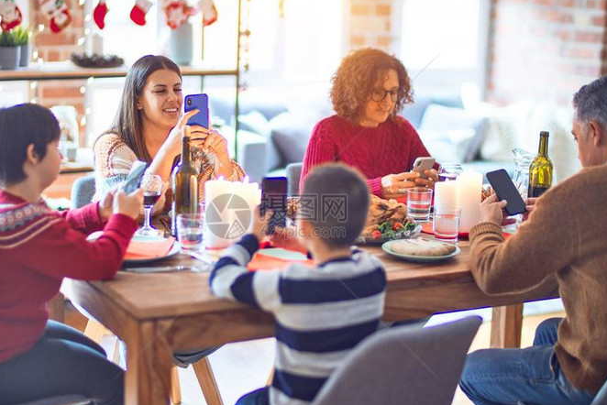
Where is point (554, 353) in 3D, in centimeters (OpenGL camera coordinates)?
(56, -34, -222)

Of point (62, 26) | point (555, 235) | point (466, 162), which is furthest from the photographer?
point (466, 162)

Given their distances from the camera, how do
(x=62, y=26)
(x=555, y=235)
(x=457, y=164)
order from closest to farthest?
(x=555, y=235) < (x=457, y=164) < (x=62, y=26)

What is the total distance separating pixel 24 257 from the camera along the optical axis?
1996mm

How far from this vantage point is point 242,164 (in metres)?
5.04

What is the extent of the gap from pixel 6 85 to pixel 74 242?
315 cm

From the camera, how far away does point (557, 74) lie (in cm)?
612

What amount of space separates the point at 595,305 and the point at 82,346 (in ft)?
3.72

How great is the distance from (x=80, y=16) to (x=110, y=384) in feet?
11.1

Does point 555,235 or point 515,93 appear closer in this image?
point 555,235

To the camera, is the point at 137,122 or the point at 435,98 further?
the point at 435,98

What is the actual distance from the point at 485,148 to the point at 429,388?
4.20 metres

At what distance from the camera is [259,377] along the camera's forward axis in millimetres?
3362

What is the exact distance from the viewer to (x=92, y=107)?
5.28m

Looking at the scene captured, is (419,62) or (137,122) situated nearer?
(137,122)

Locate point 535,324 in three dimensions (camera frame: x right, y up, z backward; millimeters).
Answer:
(950, -502, -4063)

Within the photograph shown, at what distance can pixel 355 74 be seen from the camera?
326 centimetres

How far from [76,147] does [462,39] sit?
131 inches

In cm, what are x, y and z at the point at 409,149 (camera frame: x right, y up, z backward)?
(36, 18, -339)

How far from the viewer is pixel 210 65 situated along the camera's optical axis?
446cm

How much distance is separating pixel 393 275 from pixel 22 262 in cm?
79

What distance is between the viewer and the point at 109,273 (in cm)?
205

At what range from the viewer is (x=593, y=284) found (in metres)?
2.08
